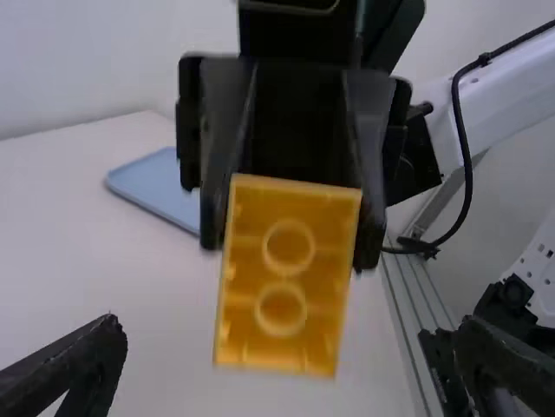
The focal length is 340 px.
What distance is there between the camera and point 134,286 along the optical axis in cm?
37.9

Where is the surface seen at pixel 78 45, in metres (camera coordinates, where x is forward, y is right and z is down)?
(0.564, -0.348, -0.280)

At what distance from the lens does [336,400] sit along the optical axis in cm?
38.3

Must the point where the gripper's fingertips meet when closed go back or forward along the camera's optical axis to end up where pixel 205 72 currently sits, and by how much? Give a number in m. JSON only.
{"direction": "forward", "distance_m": 0.022}

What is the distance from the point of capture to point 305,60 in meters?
0.147

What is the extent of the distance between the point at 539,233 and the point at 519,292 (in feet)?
0.217

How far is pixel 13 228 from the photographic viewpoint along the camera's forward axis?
1.192 feet

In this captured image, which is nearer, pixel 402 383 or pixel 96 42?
pixel 402 383

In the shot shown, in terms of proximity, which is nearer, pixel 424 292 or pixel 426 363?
pixel 426 363

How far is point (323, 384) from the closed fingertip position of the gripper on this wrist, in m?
0.346

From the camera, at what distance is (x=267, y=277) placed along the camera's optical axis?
0.239 feet

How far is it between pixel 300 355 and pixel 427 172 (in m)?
0.201

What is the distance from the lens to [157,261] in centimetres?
43.2

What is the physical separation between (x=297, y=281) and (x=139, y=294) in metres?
0.350

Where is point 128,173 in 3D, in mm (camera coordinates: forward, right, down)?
(570, -264, -65)

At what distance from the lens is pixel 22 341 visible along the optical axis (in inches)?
10.81

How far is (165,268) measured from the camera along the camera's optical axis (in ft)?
1.405

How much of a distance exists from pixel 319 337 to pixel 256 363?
0.59 inches

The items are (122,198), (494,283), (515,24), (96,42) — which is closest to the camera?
(494,283)

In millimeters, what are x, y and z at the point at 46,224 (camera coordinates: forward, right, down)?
(391, -278, 15)

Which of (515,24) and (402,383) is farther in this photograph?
(515,24)

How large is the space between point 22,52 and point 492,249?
1015 mm

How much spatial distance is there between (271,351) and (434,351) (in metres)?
0.495

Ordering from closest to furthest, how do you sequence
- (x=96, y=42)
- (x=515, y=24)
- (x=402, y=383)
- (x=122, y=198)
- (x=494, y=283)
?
(x=494, y=283), (x=402, y=383), (x=122, y=198), (x=96, y=42), (x=515, y=24)

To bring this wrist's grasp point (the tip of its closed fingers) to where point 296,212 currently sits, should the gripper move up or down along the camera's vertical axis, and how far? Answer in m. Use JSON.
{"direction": "up", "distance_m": 0.034}

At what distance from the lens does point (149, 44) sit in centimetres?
76.4

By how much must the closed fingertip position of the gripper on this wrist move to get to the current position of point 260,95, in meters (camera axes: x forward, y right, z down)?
(0.043, -0.010, -0.082)
